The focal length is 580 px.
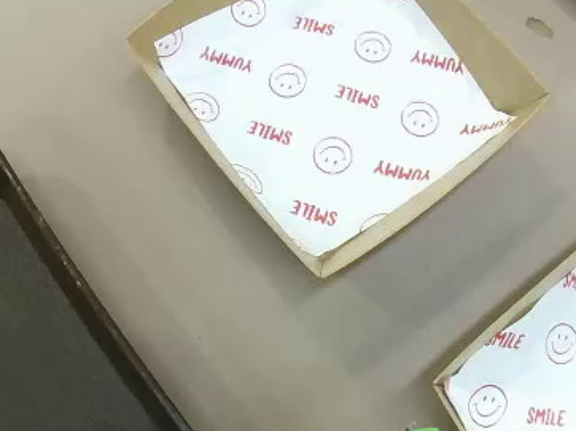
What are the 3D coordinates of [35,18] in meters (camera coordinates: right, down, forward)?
(-0.139, -0.114, 0.291)

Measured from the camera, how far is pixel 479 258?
0.25 m

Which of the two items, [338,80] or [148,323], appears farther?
[338,80]

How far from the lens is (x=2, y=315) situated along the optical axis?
0.803 ft

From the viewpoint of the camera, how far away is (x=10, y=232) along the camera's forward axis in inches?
10.03

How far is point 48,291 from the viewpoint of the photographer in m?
0.25

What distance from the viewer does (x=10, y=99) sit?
10.95 inches

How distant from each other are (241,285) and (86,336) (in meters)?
0.07

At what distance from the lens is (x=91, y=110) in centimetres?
27.3

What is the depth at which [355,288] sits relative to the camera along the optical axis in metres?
0.24

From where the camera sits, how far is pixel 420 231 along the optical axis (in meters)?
0.25

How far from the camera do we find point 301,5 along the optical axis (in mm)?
278

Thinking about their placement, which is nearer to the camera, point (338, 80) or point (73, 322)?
point (73, 322)

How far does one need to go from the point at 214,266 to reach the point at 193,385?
0.05 m

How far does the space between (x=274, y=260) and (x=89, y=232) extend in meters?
0.09

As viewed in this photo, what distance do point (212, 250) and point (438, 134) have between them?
0.379ft

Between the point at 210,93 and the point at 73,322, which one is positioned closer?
the point at 73,322

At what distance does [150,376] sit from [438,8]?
0.701 ft

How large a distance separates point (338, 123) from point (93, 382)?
16.0 centimetres

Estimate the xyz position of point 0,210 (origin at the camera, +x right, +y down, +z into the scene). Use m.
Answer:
(-0.140, -0.005, 0.258)

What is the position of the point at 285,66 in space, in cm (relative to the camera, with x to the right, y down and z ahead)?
(-0.1, -7.2, 27.0)
